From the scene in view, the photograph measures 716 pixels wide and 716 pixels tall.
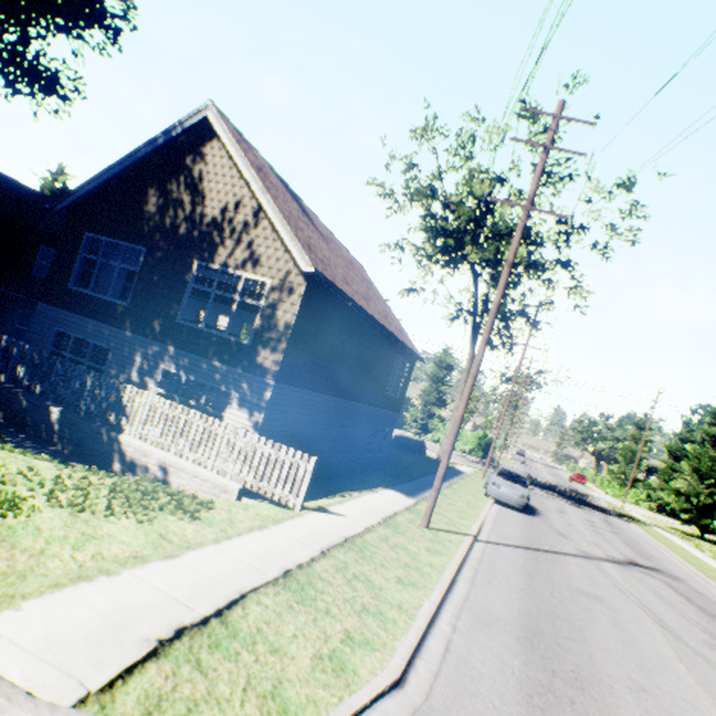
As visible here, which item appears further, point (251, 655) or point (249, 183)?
point (249, 183)

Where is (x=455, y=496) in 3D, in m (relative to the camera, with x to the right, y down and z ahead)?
(4.00, 5.74, 19.73)

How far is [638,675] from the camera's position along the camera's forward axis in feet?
25.3

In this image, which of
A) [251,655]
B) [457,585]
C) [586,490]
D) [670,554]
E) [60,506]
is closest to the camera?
[251,655]

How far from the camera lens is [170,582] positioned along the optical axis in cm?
576

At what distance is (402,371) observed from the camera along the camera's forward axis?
2645 centimetres

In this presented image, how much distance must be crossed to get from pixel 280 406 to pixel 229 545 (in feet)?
25.0

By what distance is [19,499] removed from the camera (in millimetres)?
6926

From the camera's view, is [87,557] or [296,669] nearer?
[296,669]

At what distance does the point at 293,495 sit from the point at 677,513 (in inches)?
1681

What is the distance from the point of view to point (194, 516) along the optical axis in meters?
8.24

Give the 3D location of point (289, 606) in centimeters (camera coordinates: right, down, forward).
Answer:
(-88, 321, 609)

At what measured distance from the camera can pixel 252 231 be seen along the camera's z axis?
604 inches

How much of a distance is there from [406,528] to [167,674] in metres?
8.47

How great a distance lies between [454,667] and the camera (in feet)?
20.0

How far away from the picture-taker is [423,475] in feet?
75.9

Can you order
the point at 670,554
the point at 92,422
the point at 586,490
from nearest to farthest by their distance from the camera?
the point at 92,422 → the point at 670,554 → the point at 586,490

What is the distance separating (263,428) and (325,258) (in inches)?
258

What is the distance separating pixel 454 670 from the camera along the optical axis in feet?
19.8

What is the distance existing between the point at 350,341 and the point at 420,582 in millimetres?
11216

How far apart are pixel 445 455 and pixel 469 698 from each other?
7.49 metres

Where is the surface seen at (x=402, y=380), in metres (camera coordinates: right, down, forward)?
(2.47, 1.35, 27.32)

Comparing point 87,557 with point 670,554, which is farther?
point 670,554
